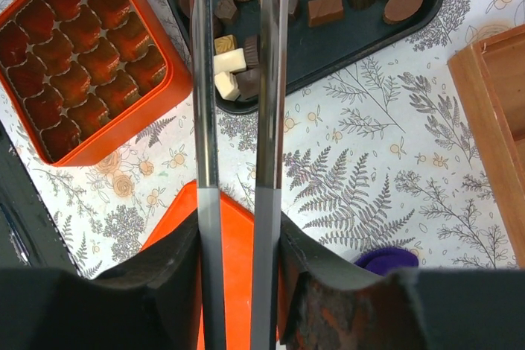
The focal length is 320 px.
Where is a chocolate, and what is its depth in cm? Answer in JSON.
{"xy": [405, 10], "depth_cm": 29.7}
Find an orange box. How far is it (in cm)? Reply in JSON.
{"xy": [74, 42], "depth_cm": 35.6}
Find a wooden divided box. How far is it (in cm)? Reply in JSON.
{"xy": [501, 68], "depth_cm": 29.2}
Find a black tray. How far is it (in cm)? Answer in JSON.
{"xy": [326, 48], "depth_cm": 33.1}
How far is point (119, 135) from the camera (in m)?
0.364
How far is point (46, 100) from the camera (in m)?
0.367
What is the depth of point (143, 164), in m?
0.386
